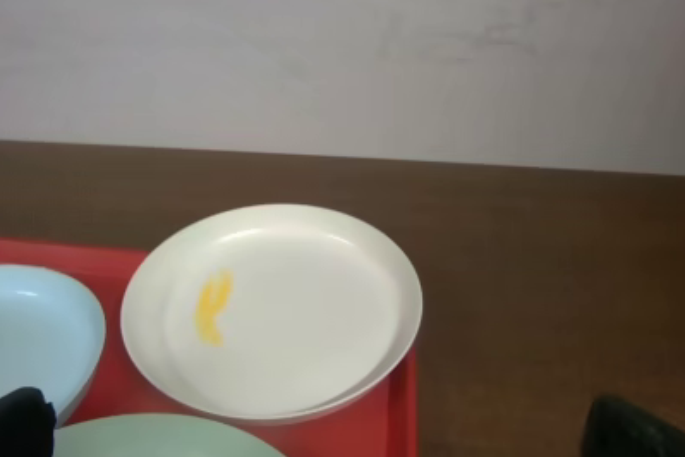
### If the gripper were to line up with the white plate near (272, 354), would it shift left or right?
left

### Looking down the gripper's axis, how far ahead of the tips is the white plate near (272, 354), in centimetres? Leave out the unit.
19.9

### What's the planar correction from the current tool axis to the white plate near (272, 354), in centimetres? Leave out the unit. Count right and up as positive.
(-2.7, -14.6)

